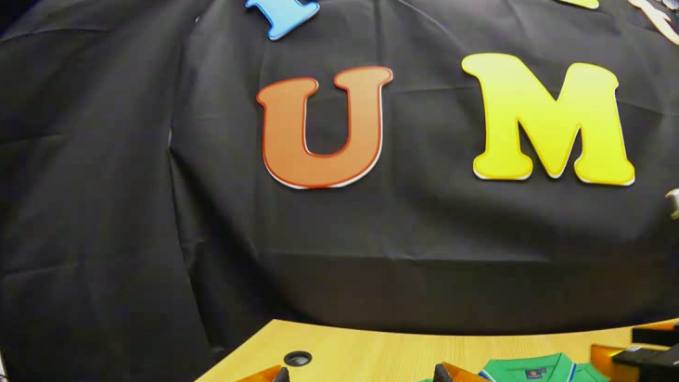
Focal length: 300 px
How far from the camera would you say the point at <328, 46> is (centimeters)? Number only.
63.3
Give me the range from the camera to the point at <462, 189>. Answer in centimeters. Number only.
49.7
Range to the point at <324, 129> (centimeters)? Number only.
60.2
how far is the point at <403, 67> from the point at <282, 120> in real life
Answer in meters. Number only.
0.287
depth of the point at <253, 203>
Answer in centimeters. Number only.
62.7
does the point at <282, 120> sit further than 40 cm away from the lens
yep
